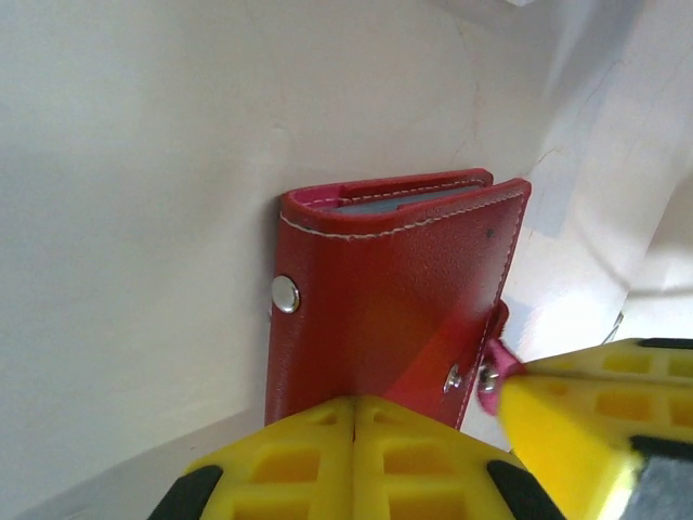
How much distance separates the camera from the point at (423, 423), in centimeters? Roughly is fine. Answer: 8
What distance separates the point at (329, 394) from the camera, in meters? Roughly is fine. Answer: 0.08
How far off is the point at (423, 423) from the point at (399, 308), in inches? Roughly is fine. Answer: 1
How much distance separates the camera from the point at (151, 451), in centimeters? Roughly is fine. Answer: 7
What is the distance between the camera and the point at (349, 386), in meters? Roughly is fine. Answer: 0.09
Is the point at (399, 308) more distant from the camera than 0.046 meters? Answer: yes
